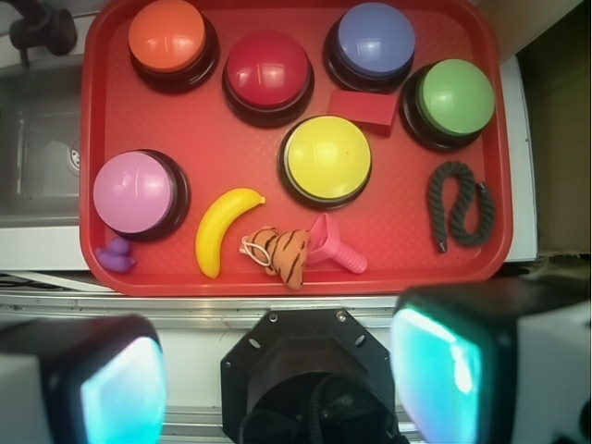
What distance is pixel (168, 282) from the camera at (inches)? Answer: Approximately 10.9 inches
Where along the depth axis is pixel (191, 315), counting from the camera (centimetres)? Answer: Approximately 27.8 centimetres
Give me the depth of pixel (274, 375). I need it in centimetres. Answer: Approximately 21.2 centimetres
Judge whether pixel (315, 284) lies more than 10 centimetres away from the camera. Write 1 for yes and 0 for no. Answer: 1
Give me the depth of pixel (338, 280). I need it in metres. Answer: Approximately 0.280 metres
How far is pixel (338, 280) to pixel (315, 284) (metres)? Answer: Approximately 0.021 metres
